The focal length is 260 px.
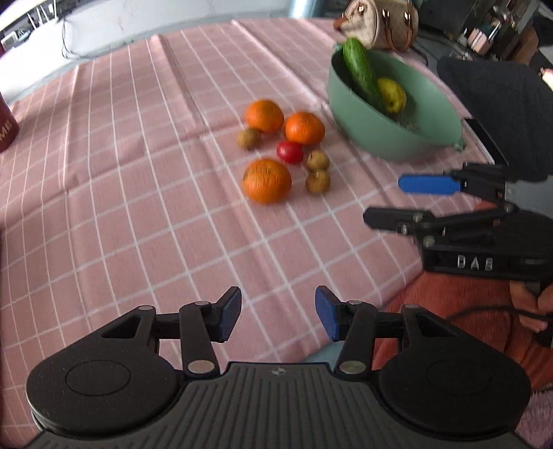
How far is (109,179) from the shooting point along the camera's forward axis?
0.235 m

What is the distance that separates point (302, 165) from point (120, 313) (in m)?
0.239

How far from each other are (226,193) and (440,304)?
0.736 ft

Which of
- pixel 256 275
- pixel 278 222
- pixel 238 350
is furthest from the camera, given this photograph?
pixel 278 222

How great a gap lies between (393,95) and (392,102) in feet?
0.034

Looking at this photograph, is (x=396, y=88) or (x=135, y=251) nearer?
(x=135, y=251)

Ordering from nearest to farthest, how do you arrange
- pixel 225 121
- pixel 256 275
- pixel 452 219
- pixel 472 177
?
pixel 452 219
pixel 472 177
pixel 256 275
pixel 225 121

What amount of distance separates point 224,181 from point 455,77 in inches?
23.54

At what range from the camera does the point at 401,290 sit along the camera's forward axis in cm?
24.1

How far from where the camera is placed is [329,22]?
47.5 centimetres

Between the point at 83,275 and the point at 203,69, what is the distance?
0.329 meters

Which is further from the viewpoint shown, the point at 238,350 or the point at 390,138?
the point at 390,138

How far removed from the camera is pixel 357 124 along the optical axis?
0.258 m

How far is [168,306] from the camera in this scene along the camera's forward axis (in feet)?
0.662

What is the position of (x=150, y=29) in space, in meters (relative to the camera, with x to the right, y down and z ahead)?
(-0.759, -1.199, 1.038)

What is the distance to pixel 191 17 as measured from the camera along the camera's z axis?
111.0 cm

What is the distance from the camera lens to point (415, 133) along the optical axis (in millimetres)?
338

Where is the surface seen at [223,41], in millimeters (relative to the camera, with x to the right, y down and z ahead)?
(-99, -344, 370)

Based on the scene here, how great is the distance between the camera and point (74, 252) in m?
0.200

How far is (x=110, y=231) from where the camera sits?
0.706 feet

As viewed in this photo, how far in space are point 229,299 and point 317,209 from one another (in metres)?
0.167

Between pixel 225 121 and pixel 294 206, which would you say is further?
pixel 225 121

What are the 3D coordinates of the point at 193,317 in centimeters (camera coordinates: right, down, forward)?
(-3.1, 3.2, 8.7)
